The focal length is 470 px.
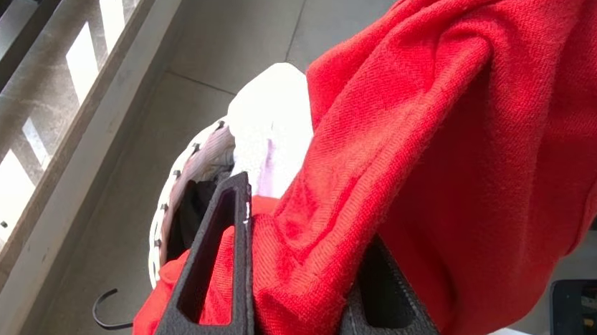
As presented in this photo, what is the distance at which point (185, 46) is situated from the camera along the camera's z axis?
101.9cm

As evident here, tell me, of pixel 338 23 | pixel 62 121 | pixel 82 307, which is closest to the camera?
pixel 62 121

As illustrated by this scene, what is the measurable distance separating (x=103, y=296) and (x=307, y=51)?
695 mm

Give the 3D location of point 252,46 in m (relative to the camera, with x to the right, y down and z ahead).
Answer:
(-0.105, -0.269, 1.065)

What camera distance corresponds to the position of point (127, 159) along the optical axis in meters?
0.860

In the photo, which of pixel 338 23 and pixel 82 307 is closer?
pixel 82 307

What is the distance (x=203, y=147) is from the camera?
0.518 metres

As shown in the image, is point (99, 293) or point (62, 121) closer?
point (62, 121)

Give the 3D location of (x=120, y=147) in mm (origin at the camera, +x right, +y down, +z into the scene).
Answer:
(-333, -38, 846)

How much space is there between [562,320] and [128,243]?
665 millimetres

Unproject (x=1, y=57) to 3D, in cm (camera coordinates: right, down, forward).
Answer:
(-34.1, -12.7, 50.7)

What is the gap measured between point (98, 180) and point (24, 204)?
0.286 m

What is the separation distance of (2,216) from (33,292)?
20.5 cm

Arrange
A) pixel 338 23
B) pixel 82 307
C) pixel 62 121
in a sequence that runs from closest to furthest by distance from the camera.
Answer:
pixel 62 121 → pixel 82 307 → pixel 338 23

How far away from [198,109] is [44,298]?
46.9 cm

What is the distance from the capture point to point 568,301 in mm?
662

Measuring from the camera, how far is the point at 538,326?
24.64 inches

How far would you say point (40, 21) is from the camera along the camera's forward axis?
1.843 ft

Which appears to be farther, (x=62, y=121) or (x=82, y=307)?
(x=82, y=307)

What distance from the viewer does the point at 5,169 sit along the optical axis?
50.6 centimetres

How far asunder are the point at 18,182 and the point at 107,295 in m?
0.295

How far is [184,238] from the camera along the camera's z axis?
54.2cm

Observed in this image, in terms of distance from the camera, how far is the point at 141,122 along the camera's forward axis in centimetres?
90.5
